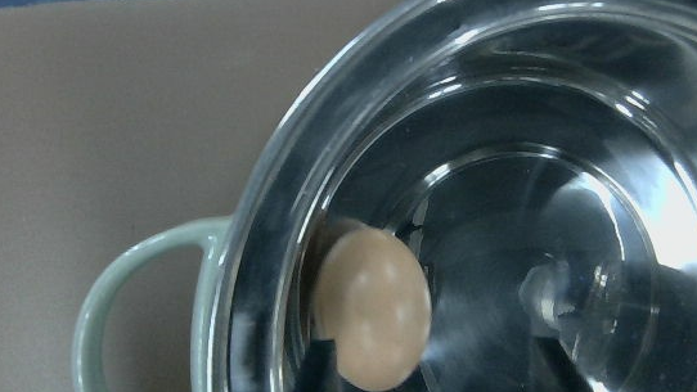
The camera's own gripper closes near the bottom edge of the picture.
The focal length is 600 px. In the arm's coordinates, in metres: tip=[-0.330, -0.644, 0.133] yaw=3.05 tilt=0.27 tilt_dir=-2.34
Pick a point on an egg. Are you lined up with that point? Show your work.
Egg: at (371, 300)
Going straight down, the gripper lands at: (397, 337)
Offset right in the image: about -0.010 m
Offset up in the image: about 0.013 m
Image right, in the arm's axes = (cos(yaw), sin(yaw)) = (cos(3.05), sin(3.05)) = (-0.996, 0.091)
Image up, in the arm's axes = (-sin(yaw), cos(yaw)) = (-0.091, -0.996)
Move = offset right * image right + offset up * image up = -0.010 * (-0.996, 0.091) + 0.013 * (-0.091, -0.996) = (0.009, -0.014) m
Target = tip + move = (-0.330, -0.644) + (0.009, -0.014) = (-0.321, -0.658) m
Length of the move = sqrt(0.009^2 + (-0.014)^2) = 0.017 m
Lined up (within 0.02 m)? 0.017 < 0.02, so yes
